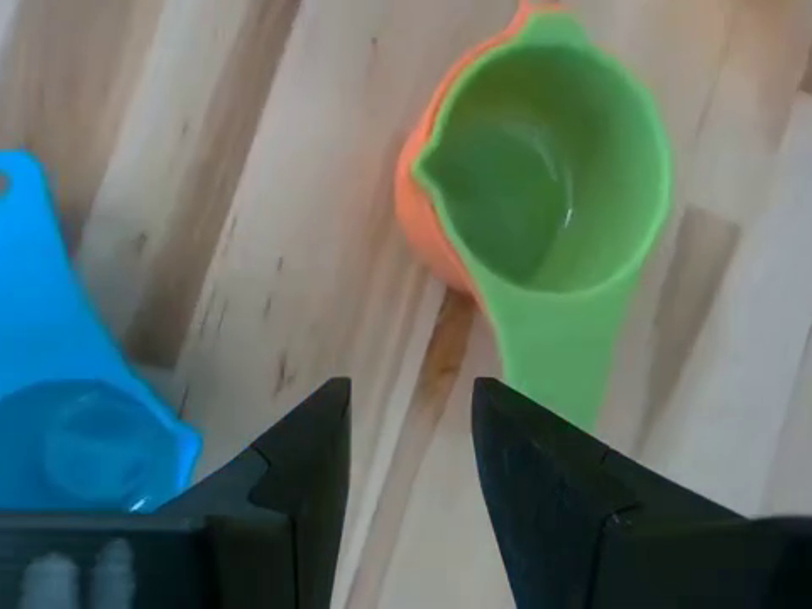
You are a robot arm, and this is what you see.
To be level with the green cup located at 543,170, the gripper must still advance 119 millimetres.
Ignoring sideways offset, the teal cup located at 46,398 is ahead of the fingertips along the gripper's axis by 47 millimetres.
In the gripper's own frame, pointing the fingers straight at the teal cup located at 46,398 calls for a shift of 107 millimetres to the left and 25 millimetres down.
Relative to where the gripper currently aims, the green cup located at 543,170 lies 56 millimetres to the right and 34 millimetres up.
